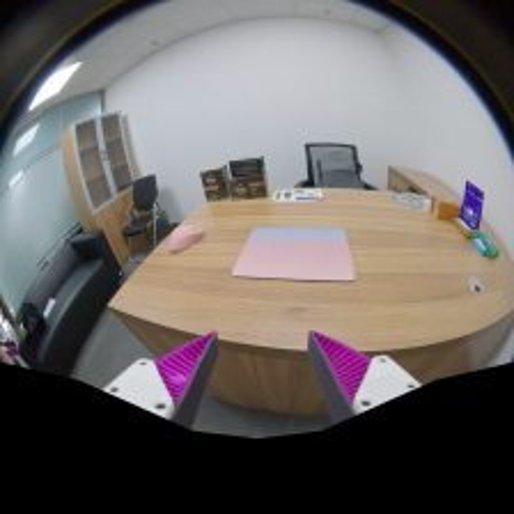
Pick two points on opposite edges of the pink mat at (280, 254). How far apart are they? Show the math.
Physical size ≈ 25.8 cm
Edge pixels: (242, 254), (349, 254)
Size in the image = 349 − 242 = 107 px
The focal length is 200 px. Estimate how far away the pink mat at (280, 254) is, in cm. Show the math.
Depth = focal length × physical size ÷ size in the image = 200 × 25.8 ÷ 107 = 48.2 cm
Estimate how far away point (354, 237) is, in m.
0.488
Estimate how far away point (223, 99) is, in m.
1.519
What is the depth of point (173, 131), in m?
1.792
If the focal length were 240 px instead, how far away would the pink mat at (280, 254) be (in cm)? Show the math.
Depth = focal length × physical size ÷ size in the image = 240 × 25.8 ÷ 107 = 57.9 cm
